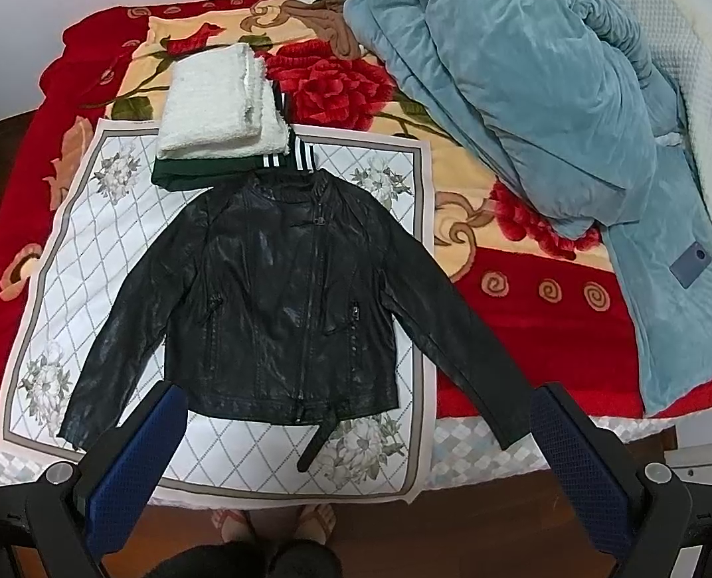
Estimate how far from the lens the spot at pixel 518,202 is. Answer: Approximately 93.6 cm.
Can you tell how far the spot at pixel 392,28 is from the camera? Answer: 94.6 cm or so.
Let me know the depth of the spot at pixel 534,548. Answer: Somewhere near 119.9 cm.
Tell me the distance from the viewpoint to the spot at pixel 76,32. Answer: 101.1 cm or so.
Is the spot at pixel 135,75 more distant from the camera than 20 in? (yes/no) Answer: yes
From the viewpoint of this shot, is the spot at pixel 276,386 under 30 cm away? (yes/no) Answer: no
